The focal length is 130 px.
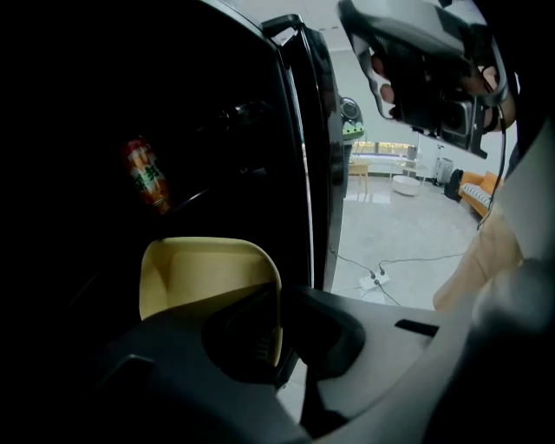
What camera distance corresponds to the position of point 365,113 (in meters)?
2.145

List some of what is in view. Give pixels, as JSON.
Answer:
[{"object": "door", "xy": [312, 131]}, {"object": "can", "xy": [148, 178]}]

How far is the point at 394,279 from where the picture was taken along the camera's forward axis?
1.361 meters
